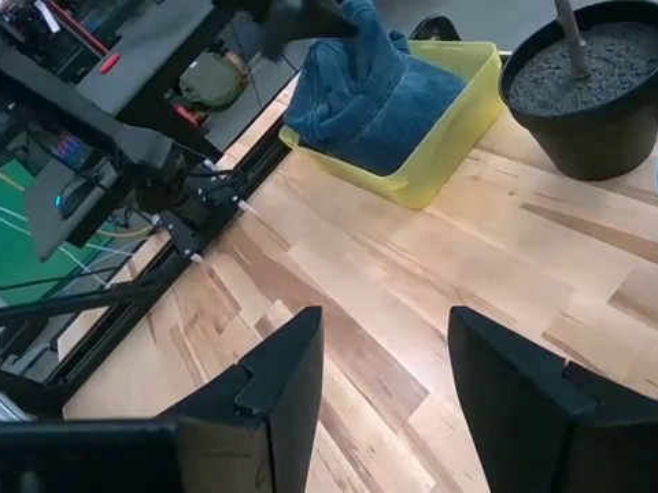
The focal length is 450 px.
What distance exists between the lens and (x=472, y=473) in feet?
0.997

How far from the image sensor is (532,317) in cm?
33.8

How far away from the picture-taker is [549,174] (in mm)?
399

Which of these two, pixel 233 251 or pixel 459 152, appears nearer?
pixel 459 152

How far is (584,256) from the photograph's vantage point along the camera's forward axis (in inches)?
13.29

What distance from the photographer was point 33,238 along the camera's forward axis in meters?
1.048

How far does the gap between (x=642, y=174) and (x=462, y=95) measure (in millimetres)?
175

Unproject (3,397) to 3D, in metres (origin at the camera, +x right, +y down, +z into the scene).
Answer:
(-0.455, 0.212, 0.640)

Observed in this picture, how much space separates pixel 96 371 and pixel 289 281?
37.9 cm

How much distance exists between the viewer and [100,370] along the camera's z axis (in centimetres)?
68.9

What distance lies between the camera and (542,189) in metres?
0.396

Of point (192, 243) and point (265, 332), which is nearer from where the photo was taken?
point (265, 332)

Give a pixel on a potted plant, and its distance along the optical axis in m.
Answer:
(590, 82), 0.321 m

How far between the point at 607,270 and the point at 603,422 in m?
0.321

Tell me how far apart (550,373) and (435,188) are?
41.2cm

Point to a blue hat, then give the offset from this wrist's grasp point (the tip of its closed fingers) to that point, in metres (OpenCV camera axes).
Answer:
(377, 88), offset (0.038, -0.193, 0.377)

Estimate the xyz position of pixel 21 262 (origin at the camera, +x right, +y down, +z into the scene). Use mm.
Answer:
(-2148, 110, 3195)

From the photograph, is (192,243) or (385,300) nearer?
(385,300)

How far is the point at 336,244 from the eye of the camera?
52.4cm
